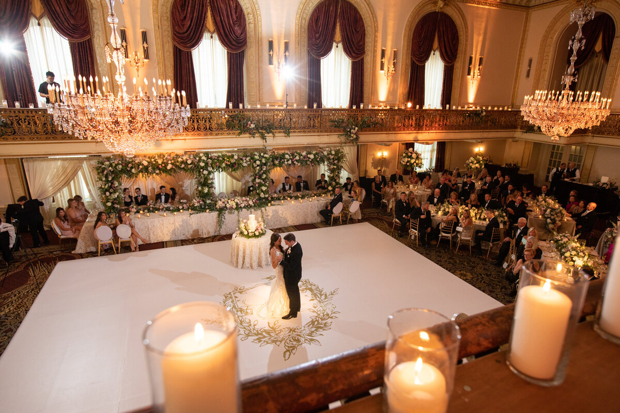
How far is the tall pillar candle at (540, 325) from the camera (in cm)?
93.2
